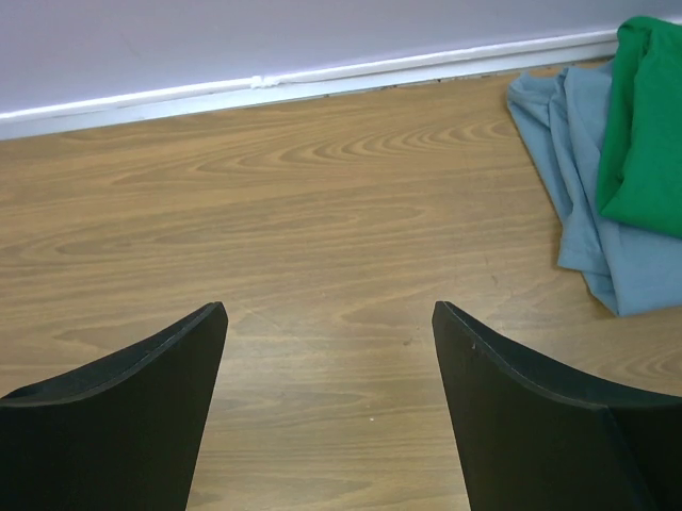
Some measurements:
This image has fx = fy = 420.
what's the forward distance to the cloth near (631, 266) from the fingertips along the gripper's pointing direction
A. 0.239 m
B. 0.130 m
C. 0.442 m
B
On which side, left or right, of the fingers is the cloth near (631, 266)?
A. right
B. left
A
